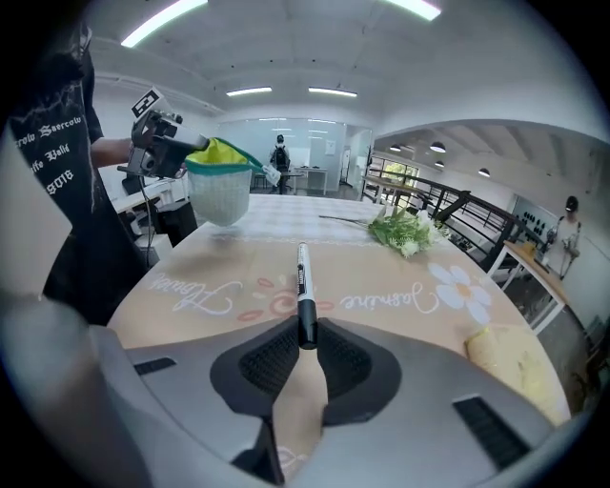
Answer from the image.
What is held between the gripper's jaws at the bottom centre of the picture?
A black and white marker pen
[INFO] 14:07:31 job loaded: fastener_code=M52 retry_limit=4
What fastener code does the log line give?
M52
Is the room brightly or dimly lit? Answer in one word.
Brightly
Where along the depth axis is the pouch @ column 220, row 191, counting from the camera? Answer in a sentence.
I'd say 8.0 inches.
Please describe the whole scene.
A wide fisheye view shows an indoor workspace with ceiling lights, a table in the foreground and a few people around the room. The table has a decorated cover with writing and flower designs, and some greenery with white flowers lies on it. A person in a dark printed shirt stands on the left beside a device holding a pale bag with a yellow-green lining.
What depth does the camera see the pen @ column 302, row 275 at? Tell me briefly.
Close to 5.7 inches.
